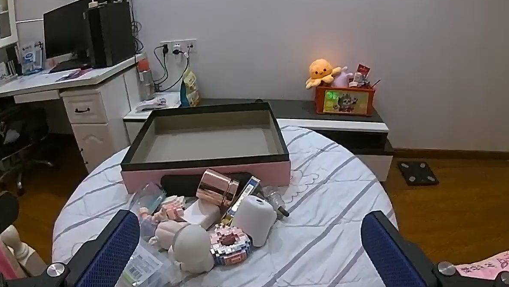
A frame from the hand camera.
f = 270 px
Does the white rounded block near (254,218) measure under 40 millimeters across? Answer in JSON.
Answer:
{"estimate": false}
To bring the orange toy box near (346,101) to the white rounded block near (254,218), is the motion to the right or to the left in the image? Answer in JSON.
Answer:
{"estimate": "left"}
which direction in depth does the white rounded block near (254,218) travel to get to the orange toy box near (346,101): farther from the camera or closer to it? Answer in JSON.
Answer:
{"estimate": "farther"}
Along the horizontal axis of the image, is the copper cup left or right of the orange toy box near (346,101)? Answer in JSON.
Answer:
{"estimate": "left"}
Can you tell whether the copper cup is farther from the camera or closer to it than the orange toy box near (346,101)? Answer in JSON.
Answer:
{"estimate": "closer"}
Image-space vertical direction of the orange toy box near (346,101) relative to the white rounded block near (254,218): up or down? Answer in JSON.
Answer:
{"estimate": "up"}
